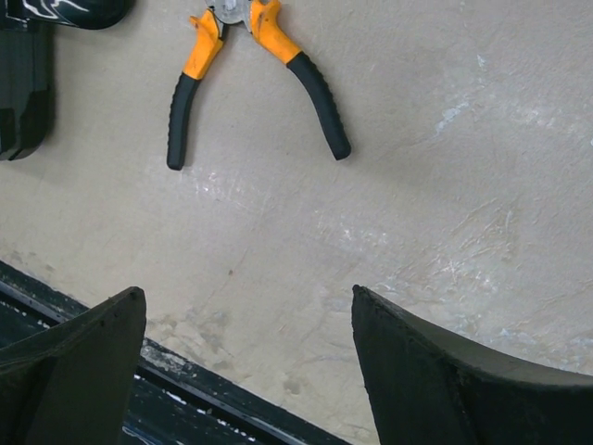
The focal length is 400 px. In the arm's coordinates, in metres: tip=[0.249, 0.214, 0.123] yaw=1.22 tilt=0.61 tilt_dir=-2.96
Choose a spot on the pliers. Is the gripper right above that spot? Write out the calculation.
Pliers: pixel (272, 37)
Spot straight below the gripper: (309, 220)
Error right in the picture ~ -0.019 m
Error up in the picture ~ 0.103 m
Picture right, in the arm's axes = (cos(yaw), sin(yaw)) = (cos(1.22), sin(1.22)) = (0.344, 0.939)
Picture up, in the arm's axes = (-sin(yaw), cos(yaw)) = (-0.939, 0.344)
Move = error right * picture right + error up * picture up = -0.019 * (0.344, 0.939) + 0.103 * (-0.939, 0.344) = (-0.103, 0.018) m
Target = tip + move = (0.249, 0.214) + (-0.103, 0.018) = (0.146, 0.232) m
Distance to move = sqrt((-0.103)**2 + 0.018**2) = 0.105 m
Lined up (within 0.02 m)? 0.105 >= 0.02, so no
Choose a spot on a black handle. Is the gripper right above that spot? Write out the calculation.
Black handle: pixel (300, 65)
Spot straight below the gripper: (309, 220)
Error right in the picture ~ -0.004 m
Error up in the picture ~ 0.089 m
Picture right, in the arm's axes = (cos(yaw), sin(yaw)) = (cos(1.22), sin(1.22)) = (0.344, 0.939)
Picture up, in the arm's axes = (-sin(yaw), cos(yaw)) = (-0.939, 0.344)
Move = error right * picture right + error up * picture up = -0.004 * (0.344, 0.939) + 0.089 * (-0.939, 0.344) = (-0.085, 0.027) m
Target = tip + move = (0.249, 0.214) + (-0.085, 0.027) = (0.164, 0.241) m
Distance to move = sqrt((-0.085)**2 + 0.027**2) = 0.089 m
Lined up (within 0.02 m)? 0.089 >= 0.02, so no
